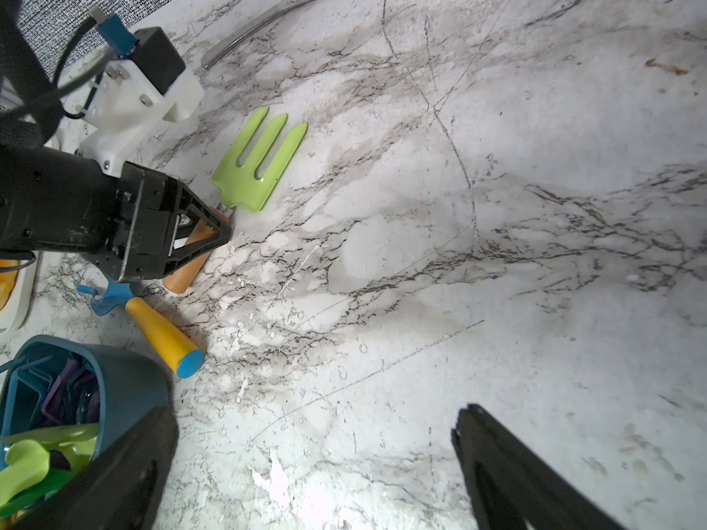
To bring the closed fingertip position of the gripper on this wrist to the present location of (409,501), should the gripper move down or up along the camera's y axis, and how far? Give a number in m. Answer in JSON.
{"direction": "down", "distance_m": 0.081}

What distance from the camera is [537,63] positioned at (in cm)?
21.1

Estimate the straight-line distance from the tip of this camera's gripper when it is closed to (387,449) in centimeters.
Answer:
11.8

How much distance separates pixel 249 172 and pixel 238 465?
23.1 cm

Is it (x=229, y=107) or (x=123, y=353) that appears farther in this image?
(x=229, y=107)

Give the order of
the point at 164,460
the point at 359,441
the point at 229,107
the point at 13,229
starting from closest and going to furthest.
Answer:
the point at 164,460, the point at 13,229, the point at 359,441, the point at 229,107

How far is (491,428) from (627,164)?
174 mm

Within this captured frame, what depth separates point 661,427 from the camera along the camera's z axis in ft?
0.526

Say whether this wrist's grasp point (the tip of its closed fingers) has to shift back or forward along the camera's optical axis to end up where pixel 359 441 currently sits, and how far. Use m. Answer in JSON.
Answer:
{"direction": "forward", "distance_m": 0.103}

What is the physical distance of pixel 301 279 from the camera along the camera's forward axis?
23.6 cm

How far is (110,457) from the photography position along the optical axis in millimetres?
66

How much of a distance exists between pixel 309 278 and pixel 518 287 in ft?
0.457

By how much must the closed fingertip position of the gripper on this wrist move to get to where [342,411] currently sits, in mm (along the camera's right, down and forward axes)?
(3, 45, 110)

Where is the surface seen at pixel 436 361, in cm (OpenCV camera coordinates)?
(4.9, 5.6, 19.4)

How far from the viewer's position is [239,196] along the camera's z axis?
0.877 feet

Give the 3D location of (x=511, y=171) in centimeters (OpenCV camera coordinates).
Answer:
(9.9, -5.6, 20.3)

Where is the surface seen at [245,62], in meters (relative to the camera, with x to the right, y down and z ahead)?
(-0.122, -0.212, 0.314)

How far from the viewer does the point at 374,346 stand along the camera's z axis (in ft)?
0.682

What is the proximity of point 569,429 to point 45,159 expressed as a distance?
0.992ft

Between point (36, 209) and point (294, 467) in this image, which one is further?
point (294, 467)

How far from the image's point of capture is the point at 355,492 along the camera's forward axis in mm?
193

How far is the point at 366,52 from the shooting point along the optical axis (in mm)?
260

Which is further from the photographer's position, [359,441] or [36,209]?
[359,441]

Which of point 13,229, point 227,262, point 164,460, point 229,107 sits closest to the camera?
point 164,460

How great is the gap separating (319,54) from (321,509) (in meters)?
0.348

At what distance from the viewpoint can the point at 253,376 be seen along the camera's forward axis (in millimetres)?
233

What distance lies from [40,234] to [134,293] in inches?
7.15
